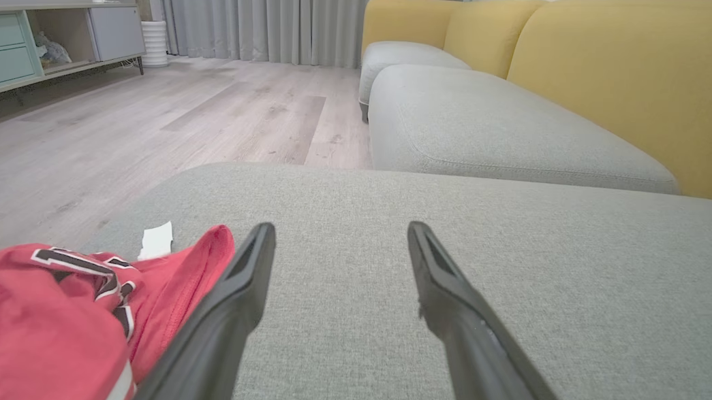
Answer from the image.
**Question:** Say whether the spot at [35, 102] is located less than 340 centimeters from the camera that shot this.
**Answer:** yes

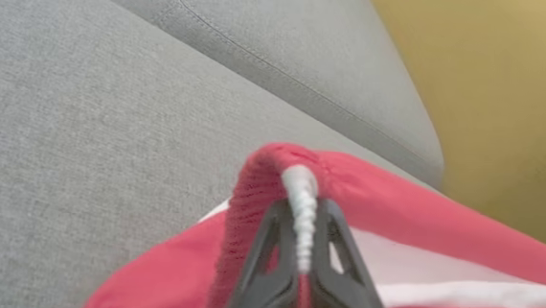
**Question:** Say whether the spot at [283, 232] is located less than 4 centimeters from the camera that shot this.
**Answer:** no

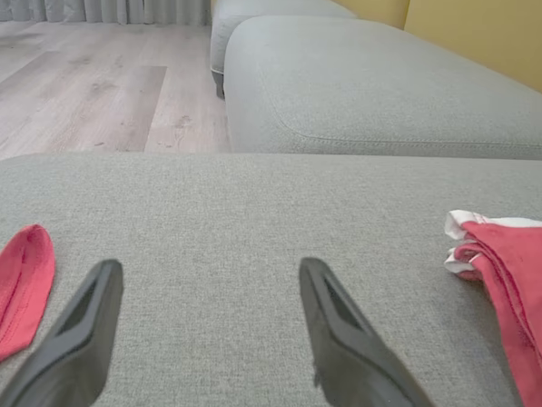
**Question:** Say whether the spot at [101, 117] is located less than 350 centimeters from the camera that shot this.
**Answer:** yes

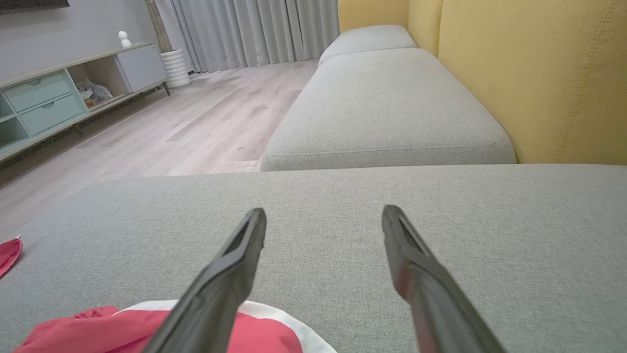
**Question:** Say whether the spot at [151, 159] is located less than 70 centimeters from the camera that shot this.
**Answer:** no

